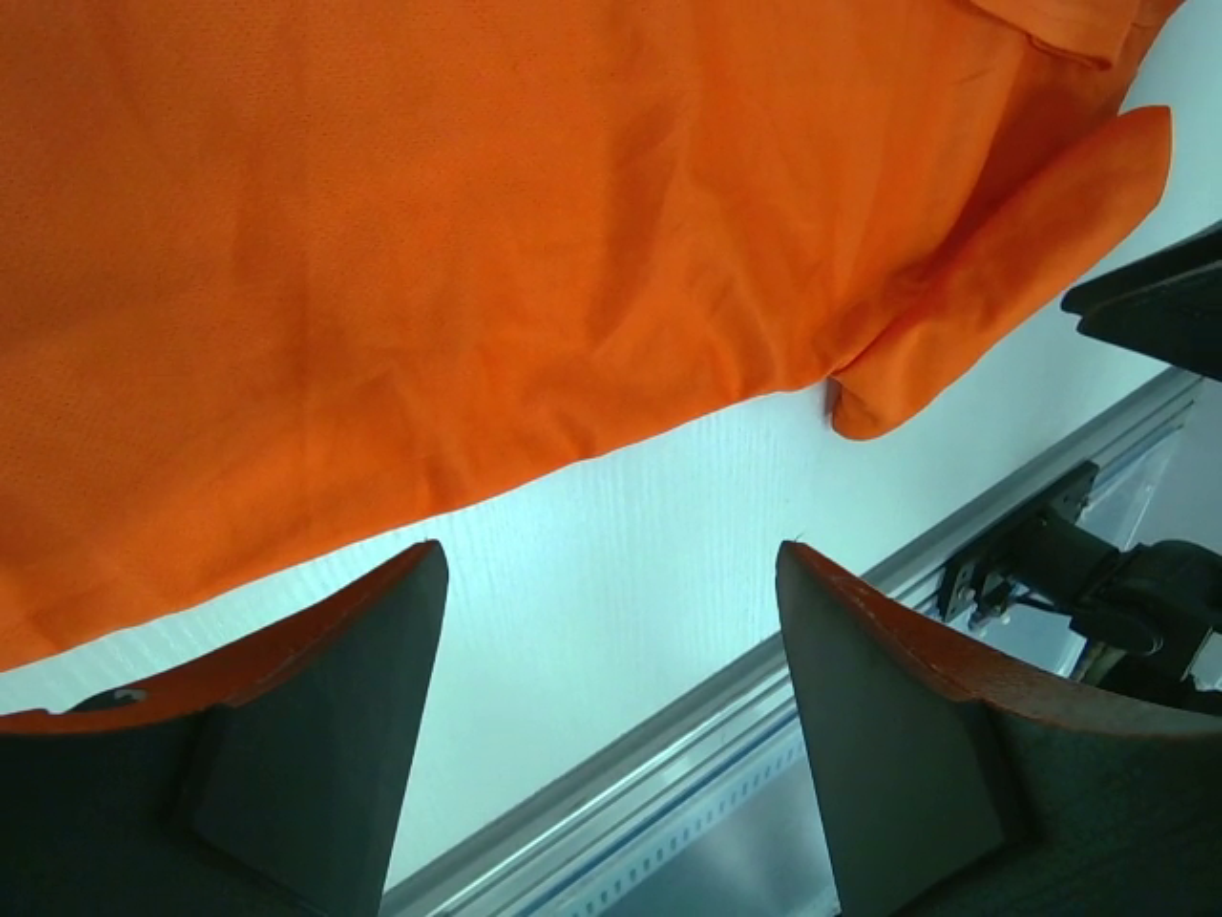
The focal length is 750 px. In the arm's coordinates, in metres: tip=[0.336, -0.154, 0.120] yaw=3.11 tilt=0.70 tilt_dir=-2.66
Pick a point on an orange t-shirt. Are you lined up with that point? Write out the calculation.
Orange t-shirt: at (358, 266)
Going straight down, the gripper lands at: (406, 378)
Offset right in the picture ≈ -0.008 m
Offset up in the picture ≈ 0.035 m
Picture right, in the arm's axes = (cos(yaw), sin(yaw)) = (cos(3.11), sin(3.11)) = (-1.000, 0.032)
Picture up, in the arm's axes = (-sin(yaw), cos(yaw)) = (-0.032, -1.000)
Move = offset right · picture right + offset up · picture up = -0.008 · (-1.000, 0.032) + 0.035 · (-0.032, -1.000) = (0.007, -0.035) m
Target = tip + move = (0.336, -0.154) + (0.007, -0.035) = (0.343, -0.189) m
Distance to move = √(0.007² + (-0.035)²) = 0.036 m
Lined up (within 0.02 m)? 0.036 ≥ 0.02, so no
